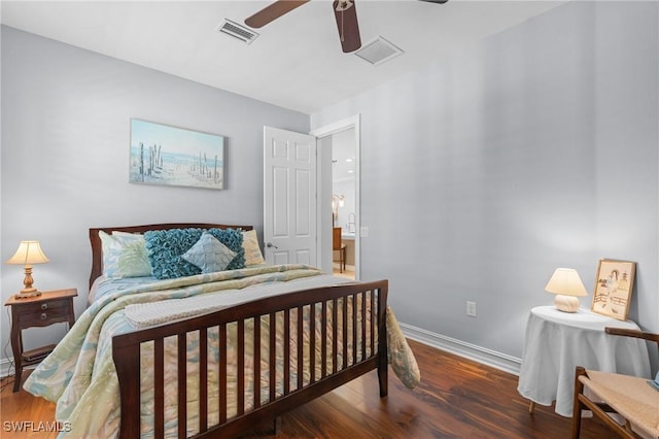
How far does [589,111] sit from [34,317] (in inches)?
160

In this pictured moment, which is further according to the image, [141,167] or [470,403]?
[141,167]

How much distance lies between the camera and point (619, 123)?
191cm

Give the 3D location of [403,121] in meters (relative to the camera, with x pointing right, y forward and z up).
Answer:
(0.76, 3.17, 1.02)

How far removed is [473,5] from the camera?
214cm

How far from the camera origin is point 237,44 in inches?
102

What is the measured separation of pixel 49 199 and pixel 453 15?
3.48m

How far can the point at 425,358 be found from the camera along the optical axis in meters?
2.64

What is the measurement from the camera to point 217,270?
8.27ft

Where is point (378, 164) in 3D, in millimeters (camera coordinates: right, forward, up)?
(545, 3410, 614)

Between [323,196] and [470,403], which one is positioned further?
[323,196]

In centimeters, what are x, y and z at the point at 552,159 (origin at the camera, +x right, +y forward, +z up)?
(160, 220, 43)

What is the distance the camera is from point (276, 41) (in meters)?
2.54

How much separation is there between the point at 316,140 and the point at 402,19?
6.96ft

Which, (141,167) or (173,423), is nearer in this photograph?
(173,423)

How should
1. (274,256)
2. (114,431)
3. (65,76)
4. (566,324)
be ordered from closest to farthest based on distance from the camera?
(114,431) → (566,324) → (65,76) → (274,256)

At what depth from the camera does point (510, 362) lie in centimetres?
238

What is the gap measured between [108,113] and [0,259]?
1.43 metres

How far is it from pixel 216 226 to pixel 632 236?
3.46 meters

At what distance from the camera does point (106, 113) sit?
9.13 ft

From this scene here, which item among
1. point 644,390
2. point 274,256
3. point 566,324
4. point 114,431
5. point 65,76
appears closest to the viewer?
point 114,431

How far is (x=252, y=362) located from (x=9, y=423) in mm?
1585

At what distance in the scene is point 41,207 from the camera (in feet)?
8.13
